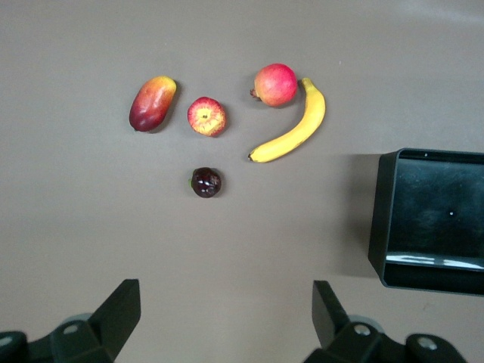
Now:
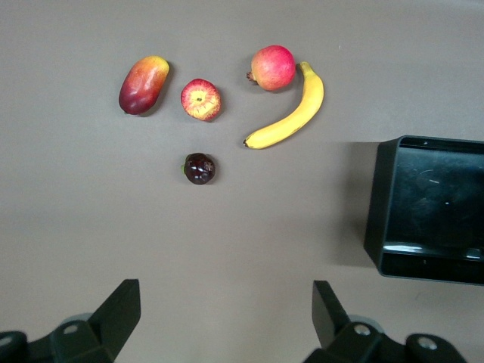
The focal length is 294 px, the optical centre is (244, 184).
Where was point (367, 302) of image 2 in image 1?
[373, 311]
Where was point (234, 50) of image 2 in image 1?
[238, 68]
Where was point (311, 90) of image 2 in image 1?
[312, 105]
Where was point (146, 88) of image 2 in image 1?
[154, 106]
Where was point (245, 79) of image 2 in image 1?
[249, 96]
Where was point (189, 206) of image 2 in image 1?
[196, 217]
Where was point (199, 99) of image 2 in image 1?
[204, 116]
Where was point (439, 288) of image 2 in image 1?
[444, 298]
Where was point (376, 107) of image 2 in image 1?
[377, 120]
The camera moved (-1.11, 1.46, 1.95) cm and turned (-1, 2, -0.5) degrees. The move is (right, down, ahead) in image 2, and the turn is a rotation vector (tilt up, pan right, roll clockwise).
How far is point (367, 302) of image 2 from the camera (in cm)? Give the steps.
Match in image 1: (373, 311)
Lens distortion: small
With the camera's turn undone = (373, 311) rotated by (1, -2, 0.5) degrees = (359, 304)
Disparity in x = 359 - 367 = -8 px, too small to triangulate
Estimated depth: about 61.5 cm
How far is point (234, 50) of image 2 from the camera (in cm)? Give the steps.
Match in image 1: (238, 68)
Lens distortion: small
With the camera's turn undone = (238, 68) rotated by (1, -2, 0.5) degrees = (229, 62)
Disparity in y = 62 - 50 = 12 px
Pixels from centre = 62 - 184 = -122 px
Depth = (focal length * move down - pixels from centre * move ahead) / disparity = (294 * 1.46 - (-122) * 1.95) / 12 = (429.24 - (-237.9)) / 12 = 667.14 / 12 = 55.6 cm
